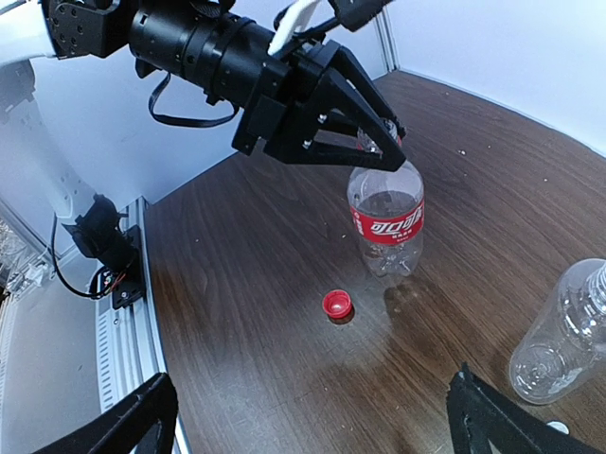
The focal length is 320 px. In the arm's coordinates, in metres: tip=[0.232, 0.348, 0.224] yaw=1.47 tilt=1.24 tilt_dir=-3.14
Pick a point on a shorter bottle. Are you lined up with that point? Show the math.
Shorter bottle: at (386, 222)
Spot straight below the gripper: (384, 450)
Offset right in the picture ≈ 0.036 m
Offset up in the picture ≈ 0.148 m
Picture right, in the arm's axes = (cos(yaw), sin(yaw)) = (cos(1.47), sin(1.47)) = (0.101, 0.995)
Picture up, in the arm's axes = (-sin(yaw), cos(yaw)) = (-0.995, 0.101)
Move = offset right × picture right + offset up × picture up = 0.036 × (0.101, 0.995) + 0.148 × (-0.995, 0.101) = (-0.144, 0.051) m
Goal = tip + move = (0.232, 0.348) + (-0.144, 0.051) = (0.088, 0.399) m
Length of the move = √((-0.144)² + 0.051²) = 0.153 m
Lined up (within 0.02 m)? 0.153 ≥ 0.02, so no
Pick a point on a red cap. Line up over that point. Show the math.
Red cap: at (336, 305)
Spot straight below the gripper: (384, 450)
Offset right in the picture ≈ -0.033 m
Offset up in the picture ≈ 0.156 m
Picture right, in the arm's axes = (cos(yaw), sin(yaw)) = (cos(1.47), sin(1.47)) = (0.101, 0.995)
Picture up, in the arm's axes = (-sin(yaw), cos(yaw)) = (-0.995, 0.101)
Move = offset right × picture right + offset up × picture up = -0.033 × (0.101, 0.995) + 0.156 × (-0.995, 0.101) = (-0.159, -0.017) m
Goal = tip + move = (0.232, 0.348) + (-0.159, -0.017) = (0.073, 0.331) m
Length of the move = √((-0.159)² + (-0.017)²) = 0.160 m
Lined up before the move (within 0.02 m)? 0.160 ≥ 0.02, so no
